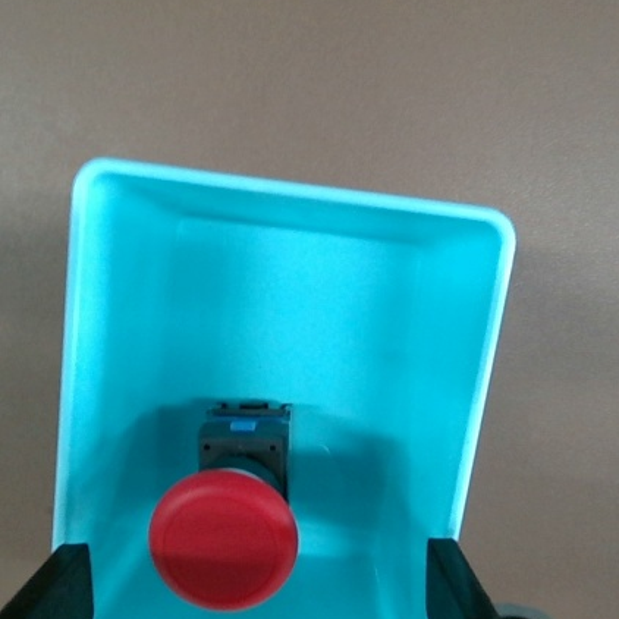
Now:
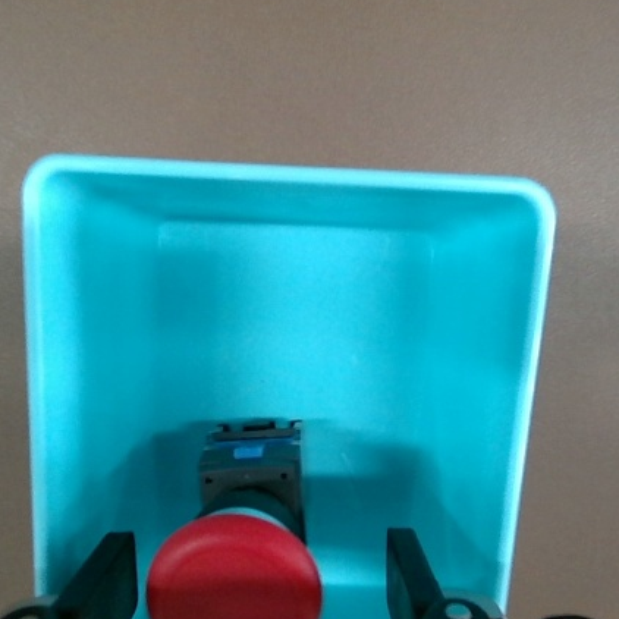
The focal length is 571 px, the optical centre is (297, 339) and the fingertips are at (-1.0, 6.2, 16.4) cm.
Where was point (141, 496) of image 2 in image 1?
[145, 459]
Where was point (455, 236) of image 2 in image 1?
[437, 253]
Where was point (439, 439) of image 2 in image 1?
[410, 432]
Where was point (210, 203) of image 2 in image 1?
[226, 206]
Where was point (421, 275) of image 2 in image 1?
[407, 284]
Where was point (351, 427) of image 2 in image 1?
[335, 414]
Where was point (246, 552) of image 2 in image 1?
[238, 504]
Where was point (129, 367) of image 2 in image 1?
[144, 345]
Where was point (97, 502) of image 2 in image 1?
[109, 455]
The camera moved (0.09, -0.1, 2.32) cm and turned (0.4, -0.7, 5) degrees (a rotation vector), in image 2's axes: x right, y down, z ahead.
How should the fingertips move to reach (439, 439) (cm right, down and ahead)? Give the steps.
Same point in image 1: (410, 432)
Lens distortion: small
Corrected for the turn = (410, 432) rotated by (-0.4, 0.7, -5) degrees = (425, 426)
Shift in x = 425 − 439 = -14 px
Pixels from centre = 425 − 297 = 128 px
Depth = (focal length × move right − pixels from centre × move ahead) / shift = (571 × 0.09 − 128 × 2.32) / (-14) = (51.39 − 296.96) / (-14) = -245.57 / (-14) = 17.5 cm
Right of the camera = (x − centre x) × depth / focal length = (439 − 297) × 17.5 / 571 = 4.4 cm
Down from the camera = (y − centre y) × depth / focal length = (439 − 339) × 17.5 / 571 = 3.1 cm
Offset = (right, down, depth) − fingertips = (4.4, 3.1, 17.5) − (-1.0, 6.2, 16.4) = (5.4, -3.1, 1.1) cm
Between the fingers? no
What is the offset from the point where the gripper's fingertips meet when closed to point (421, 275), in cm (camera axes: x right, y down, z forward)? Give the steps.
Same point in image 1: (407, 284)
Lens distortion: small
Corrected for the turn = (407, 284) rotated by (-0.4, 0.7, -5) degrees = (409, 278)
Shift in x = 409 − 421 = -12 px
Pixels from centre = 409 − 297 = 112 px
Depth = (focal length × move right − pixels from centre × move ahead) / shift = (571 × 0.09 − 112 × 2.32) / (-12) = (51.39 − 259.84) / (-12) = -208.45 / (-12) = 17.4 cm
Right of the camera = (x − centre x) × depth / focal length = (421 − 297) × 17.4 / 571 = 3.8 cm
Down from the camera = (y − centre y) × depth / focal length = (275 − 339) × 17.4 / 571 = -2.0 cm
Offset = (right, down, depth) − fingertips = (3.8, -2.0, 17.4) − (-1.0, 6.2, 16.4) = (4.8, -8.2, 1.0) cm
Between the fingers? no
